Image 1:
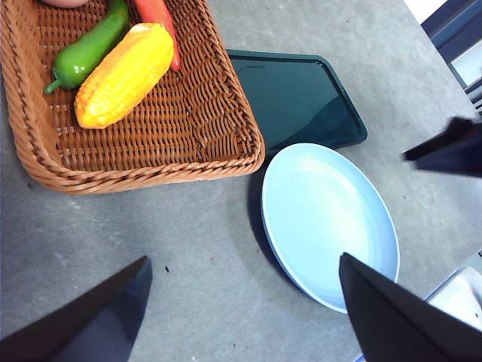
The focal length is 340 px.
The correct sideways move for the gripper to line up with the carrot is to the left.
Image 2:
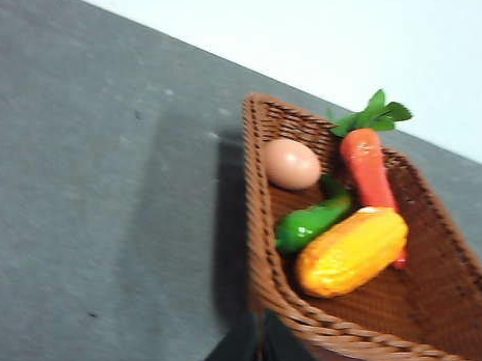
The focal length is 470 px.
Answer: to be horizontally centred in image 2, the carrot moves left.
